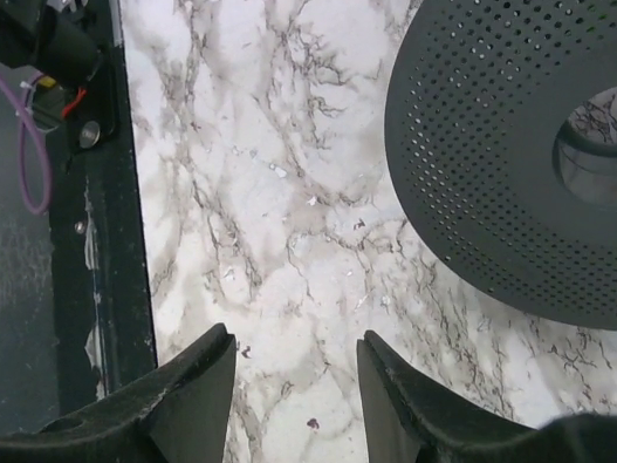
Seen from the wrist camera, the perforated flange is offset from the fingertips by 3 in right.
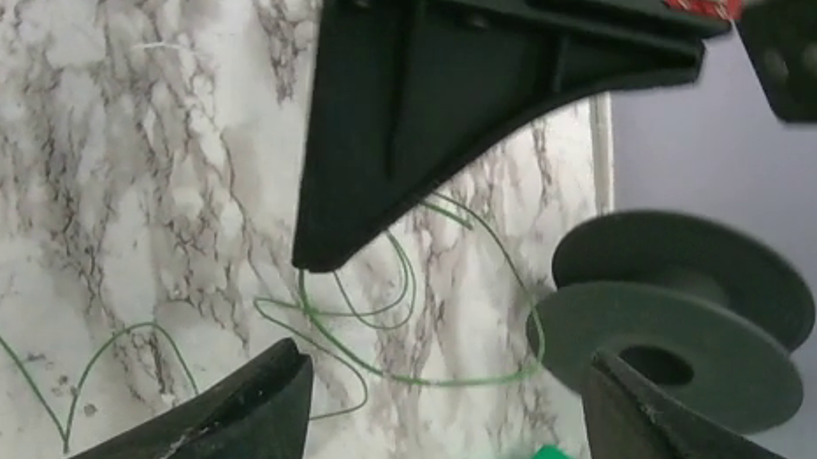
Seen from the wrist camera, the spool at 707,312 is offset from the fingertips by 6 in right.
